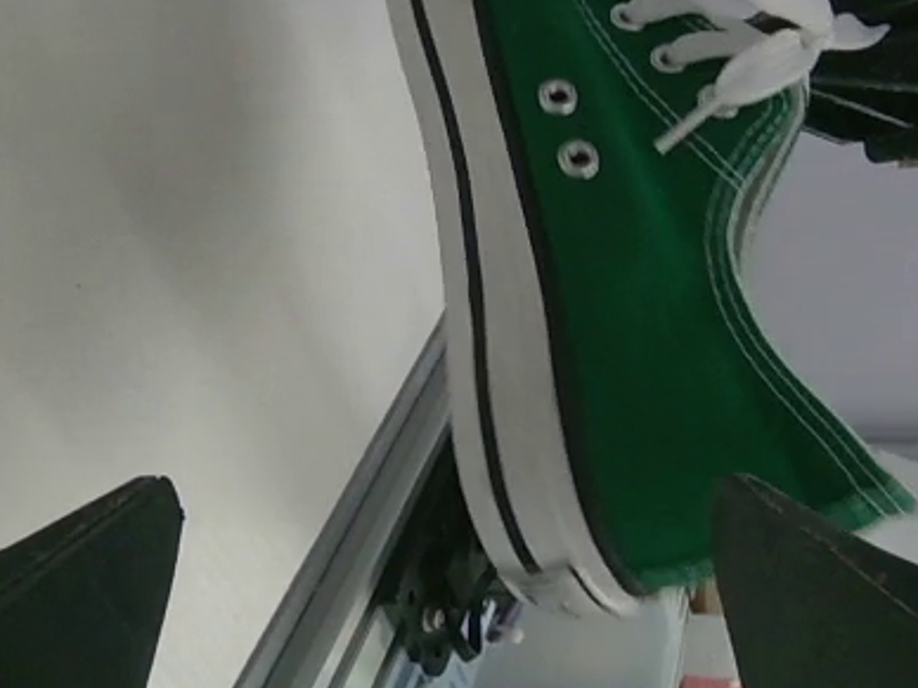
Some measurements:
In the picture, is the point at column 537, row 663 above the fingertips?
no

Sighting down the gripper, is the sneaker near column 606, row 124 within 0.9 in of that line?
no

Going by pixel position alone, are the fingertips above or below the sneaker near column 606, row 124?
below

